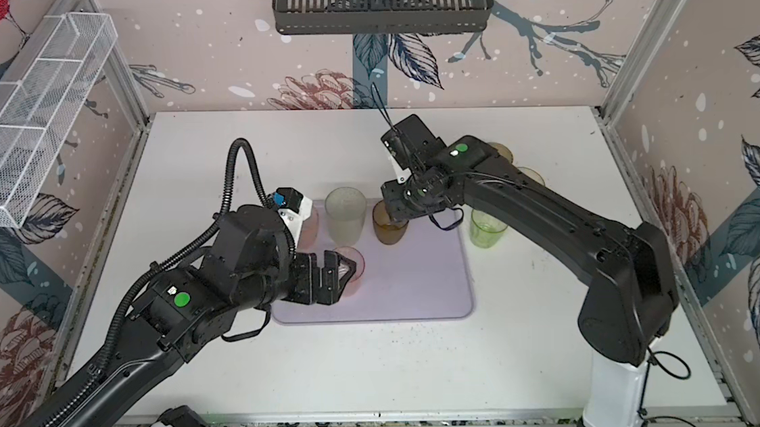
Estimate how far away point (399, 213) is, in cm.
78.1
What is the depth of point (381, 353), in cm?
85.8
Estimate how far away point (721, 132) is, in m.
0.880
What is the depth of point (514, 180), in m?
0.575
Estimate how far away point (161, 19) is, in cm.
106.8
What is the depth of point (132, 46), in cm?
111.6
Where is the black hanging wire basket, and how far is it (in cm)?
(307, 1), 94.7 cm
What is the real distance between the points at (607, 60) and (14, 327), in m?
1.320
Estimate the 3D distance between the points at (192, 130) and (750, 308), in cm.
117.9
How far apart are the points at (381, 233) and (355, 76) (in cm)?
40.8
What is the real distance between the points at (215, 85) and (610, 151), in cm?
96.0
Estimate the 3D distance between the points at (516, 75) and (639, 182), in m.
0.378
